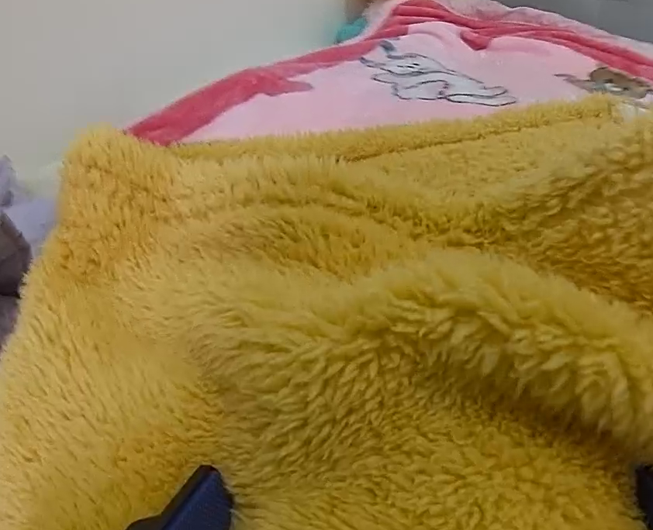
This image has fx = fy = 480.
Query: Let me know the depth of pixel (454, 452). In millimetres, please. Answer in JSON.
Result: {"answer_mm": 89}
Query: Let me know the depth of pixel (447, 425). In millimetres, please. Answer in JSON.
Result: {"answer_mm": 93}
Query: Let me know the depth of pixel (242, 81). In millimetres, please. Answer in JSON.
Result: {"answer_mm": 774}
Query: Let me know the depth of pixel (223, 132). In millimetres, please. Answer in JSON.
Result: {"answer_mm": 620}
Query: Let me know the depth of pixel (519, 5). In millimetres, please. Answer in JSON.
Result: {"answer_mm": 1165}
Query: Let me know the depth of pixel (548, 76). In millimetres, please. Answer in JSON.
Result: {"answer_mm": 793}
